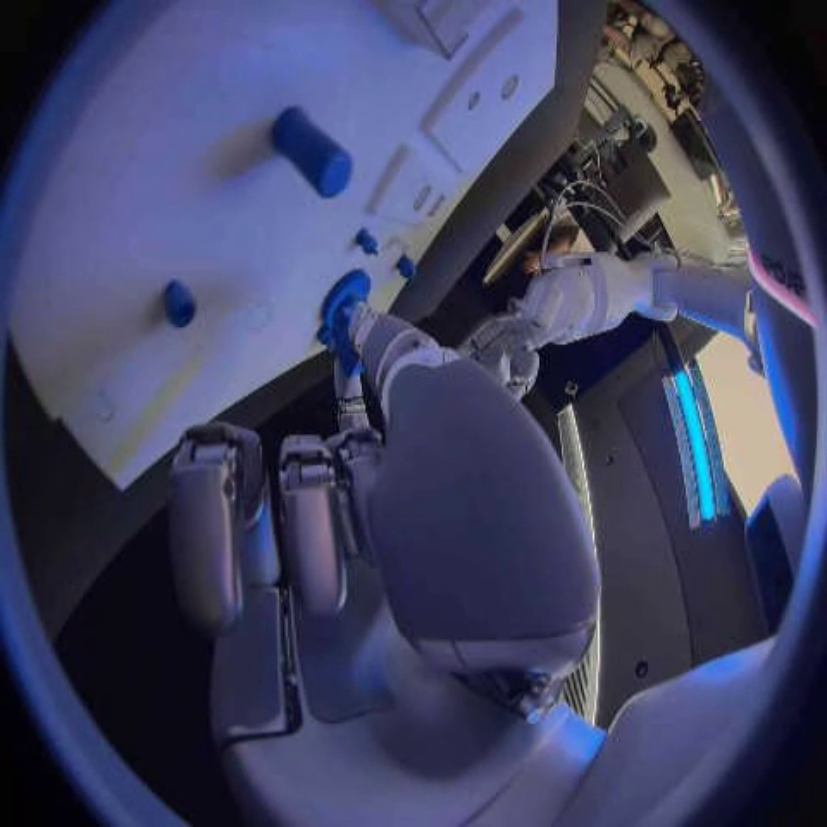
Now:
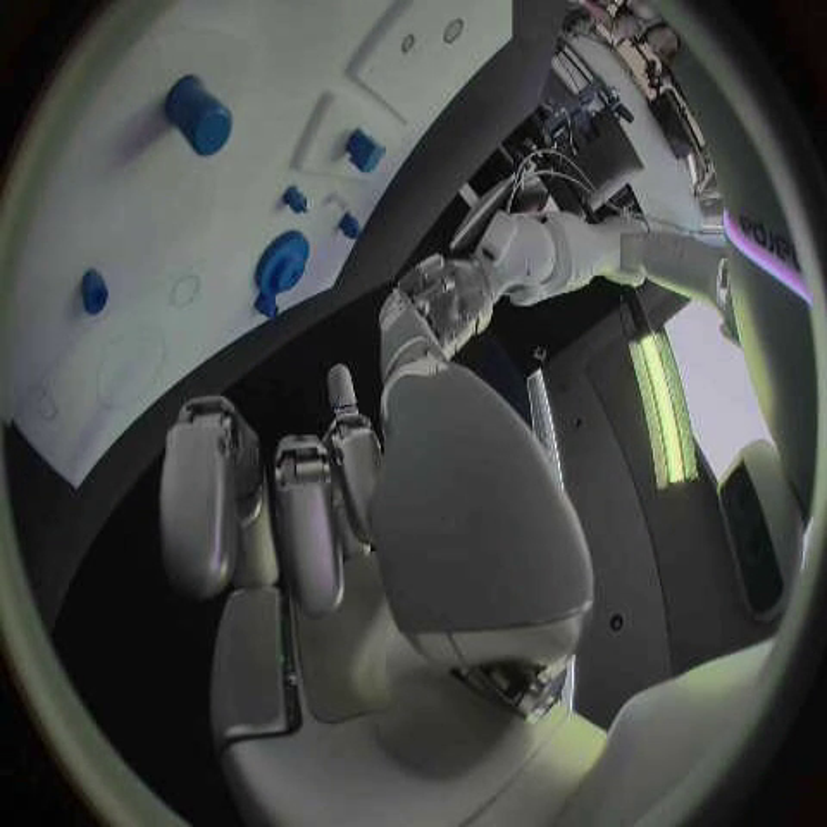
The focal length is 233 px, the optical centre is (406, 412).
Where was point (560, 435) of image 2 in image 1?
[591, 472]
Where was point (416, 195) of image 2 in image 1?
[462, 236]
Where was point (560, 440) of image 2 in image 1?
[591, 478]
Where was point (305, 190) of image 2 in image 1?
[375, 233]
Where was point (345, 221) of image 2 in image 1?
[402, 261]
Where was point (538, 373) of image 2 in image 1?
[569, 408]
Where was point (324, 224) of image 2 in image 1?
[385, 264]
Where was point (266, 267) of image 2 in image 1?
[333, 302]
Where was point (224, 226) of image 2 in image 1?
[303, 260]
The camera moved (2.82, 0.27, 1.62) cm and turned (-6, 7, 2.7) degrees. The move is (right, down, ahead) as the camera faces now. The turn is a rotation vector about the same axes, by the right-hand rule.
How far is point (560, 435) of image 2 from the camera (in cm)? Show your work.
Match in image 1: (591, 472)
Lens distortion: too large to triangulate
Depth by eye: about 202.8 cm
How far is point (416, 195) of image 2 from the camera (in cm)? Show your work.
Match in image 1: (462, 236)
Lens distortion: too large to triangulate
Depth by eye: about 34.5 cm
